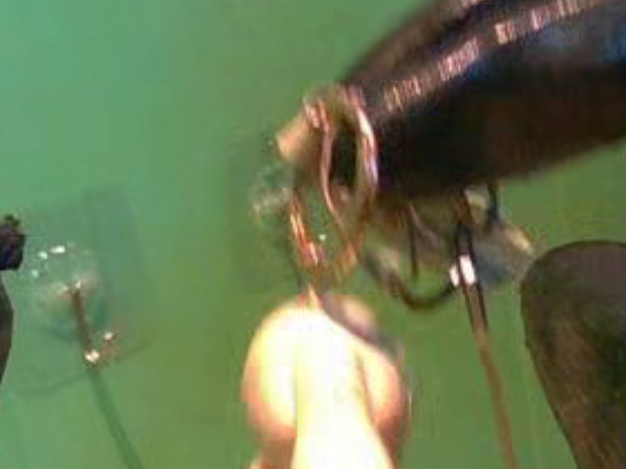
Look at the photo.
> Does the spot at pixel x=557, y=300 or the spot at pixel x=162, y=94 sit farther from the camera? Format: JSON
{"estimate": "spot at pixel x=162, y=94"}
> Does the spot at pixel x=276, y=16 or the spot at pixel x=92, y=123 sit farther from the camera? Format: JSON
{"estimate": "spot at pixel x=276, y=16"}
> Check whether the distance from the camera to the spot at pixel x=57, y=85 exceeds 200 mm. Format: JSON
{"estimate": true}
